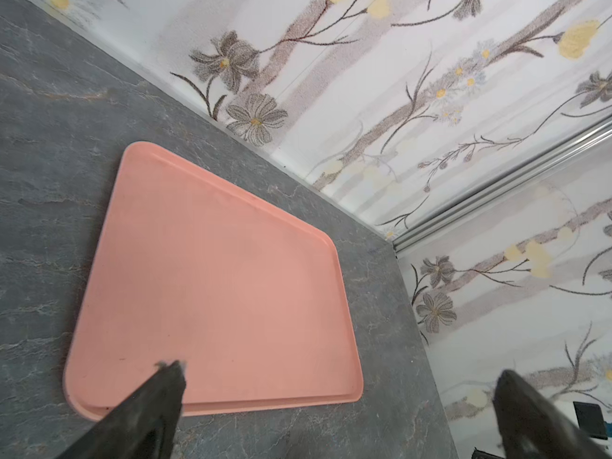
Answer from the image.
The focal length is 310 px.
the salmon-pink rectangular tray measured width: 268 millimetres
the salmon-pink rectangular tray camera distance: 365 millimetres
